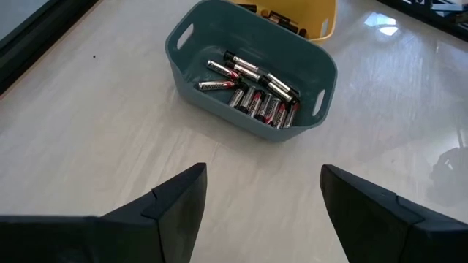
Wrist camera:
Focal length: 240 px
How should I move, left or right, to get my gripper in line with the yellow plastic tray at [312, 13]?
right

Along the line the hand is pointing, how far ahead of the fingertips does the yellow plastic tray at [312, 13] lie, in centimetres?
25.2

